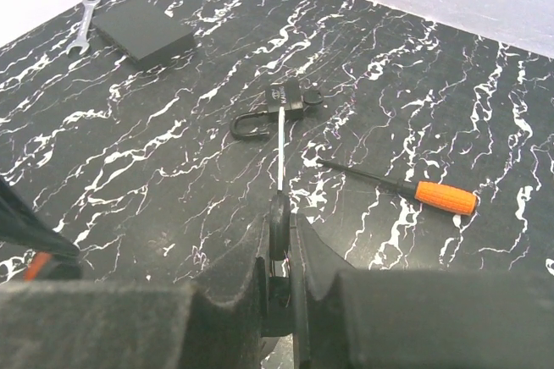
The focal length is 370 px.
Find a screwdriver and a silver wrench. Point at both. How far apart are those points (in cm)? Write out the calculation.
Screwdriver: at (443, 196), depth ≈ 40.3 cm
Silver wrench: at (89, 2), depth ≈ 69.2 cm
Gap across the image ≈ 65.1 cm
Depth gap = 69.2 − 40.3 = 28.9 cm
Total distance = √(gap across the image² + depth gap²) = √(65.1² + 28.9²) = 71.2 cm
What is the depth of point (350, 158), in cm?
46.4
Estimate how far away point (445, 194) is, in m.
0.403
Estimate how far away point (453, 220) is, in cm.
40.9
